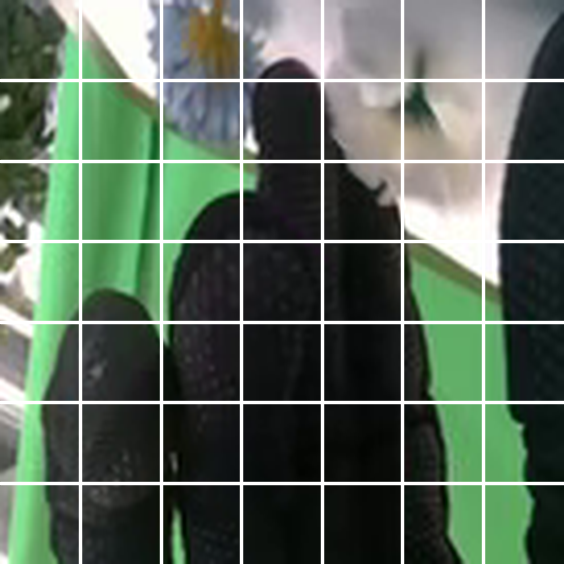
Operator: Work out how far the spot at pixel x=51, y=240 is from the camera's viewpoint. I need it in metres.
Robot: Roughly 1.23 meters
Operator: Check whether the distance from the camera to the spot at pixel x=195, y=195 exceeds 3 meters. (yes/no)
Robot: No
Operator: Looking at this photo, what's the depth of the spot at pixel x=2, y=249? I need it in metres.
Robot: Roughly 2.69 meters
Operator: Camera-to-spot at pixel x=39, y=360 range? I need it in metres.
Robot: Roughly 1.21 meters
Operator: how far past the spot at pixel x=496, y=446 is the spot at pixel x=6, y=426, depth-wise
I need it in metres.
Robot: Roughly 2.19 meters
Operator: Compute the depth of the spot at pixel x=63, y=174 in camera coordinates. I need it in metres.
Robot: Roughly 1.23 meters
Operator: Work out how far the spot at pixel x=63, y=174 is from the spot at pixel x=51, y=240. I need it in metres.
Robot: Roughly 0.10 meters
